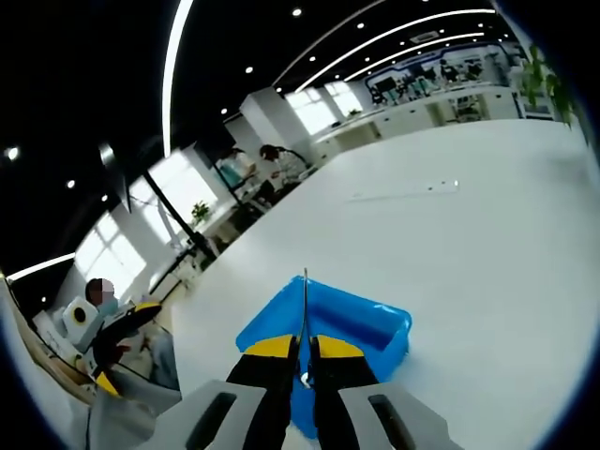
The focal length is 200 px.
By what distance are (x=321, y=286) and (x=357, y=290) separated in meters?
0.07

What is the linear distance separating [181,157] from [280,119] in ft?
7.71

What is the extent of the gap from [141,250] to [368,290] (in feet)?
14.84

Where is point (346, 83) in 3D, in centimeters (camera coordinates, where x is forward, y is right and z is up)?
(507.4, 149.8, 535.3)

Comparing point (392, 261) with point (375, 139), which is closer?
point (392, 261)

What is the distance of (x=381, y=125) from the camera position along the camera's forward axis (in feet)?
6.98

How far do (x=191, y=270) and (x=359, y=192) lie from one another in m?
0.60

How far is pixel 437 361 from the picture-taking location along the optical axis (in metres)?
0.12

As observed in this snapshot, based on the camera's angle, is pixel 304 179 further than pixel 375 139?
No

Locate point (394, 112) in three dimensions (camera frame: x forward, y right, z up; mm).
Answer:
(1874, 1130, 1572)

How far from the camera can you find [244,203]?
2084 mm

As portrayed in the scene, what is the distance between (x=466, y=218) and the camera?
0.22 m

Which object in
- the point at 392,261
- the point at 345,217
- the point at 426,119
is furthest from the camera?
the point at 426,119

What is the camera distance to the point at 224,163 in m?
1.70

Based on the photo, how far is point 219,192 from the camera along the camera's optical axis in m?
4.12

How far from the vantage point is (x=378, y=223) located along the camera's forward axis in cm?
34.3

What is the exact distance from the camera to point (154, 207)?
10.754 feet
